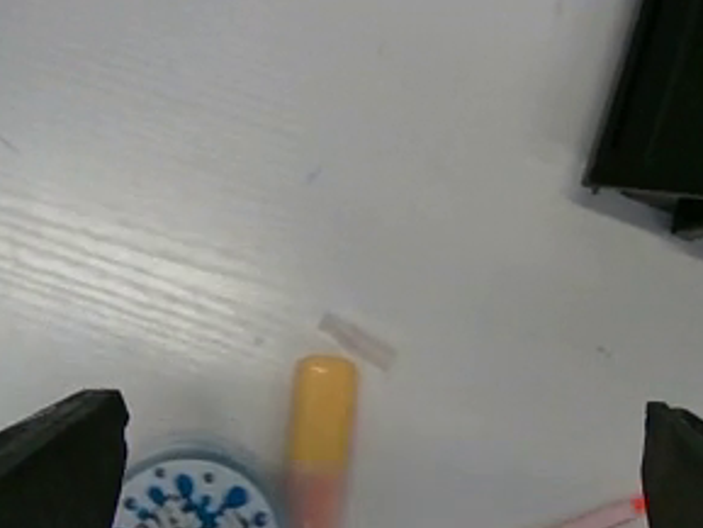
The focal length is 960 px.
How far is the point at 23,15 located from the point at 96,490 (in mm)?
285

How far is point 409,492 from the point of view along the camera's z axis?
0.382 meters

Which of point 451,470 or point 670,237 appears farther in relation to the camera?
point 670,237

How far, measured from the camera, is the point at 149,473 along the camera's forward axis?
30.1cm

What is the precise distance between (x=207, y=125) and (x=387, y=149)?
73 millimetres

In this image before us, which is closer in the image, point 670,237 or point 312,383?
point 312,383

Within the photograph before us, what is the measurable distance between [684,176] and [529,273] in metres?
0.079

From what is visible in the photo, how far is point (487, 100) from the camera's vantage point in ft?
1.327

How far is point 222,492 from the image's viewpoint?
30.4 centimetres

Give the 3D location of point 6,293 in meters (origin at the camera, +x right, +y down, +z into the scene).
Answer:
(-0.129, 0.011, 0.367)

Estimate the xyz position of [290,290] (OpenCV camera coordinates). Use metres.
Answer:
(-0.024, 0.011, 0.383)

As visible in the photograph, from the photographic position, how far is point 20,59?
376 millimetres

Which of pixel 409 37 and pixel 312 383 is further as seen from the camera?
pixel 409 37

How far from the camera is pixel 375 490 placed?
0.380 metres

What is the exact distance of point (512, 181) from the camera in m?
0.403

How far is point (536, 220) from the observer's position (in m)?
0.402

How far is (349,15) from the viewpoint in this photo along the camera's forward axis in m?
0.399

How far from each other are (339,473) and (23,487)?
26.1 cm

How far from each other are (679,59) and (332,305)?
16.8cm

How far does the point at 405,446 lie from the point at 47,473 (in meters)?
0.273

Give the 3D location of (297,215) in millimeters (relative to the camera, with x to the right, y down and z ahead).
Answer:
(-21, -19, 387)
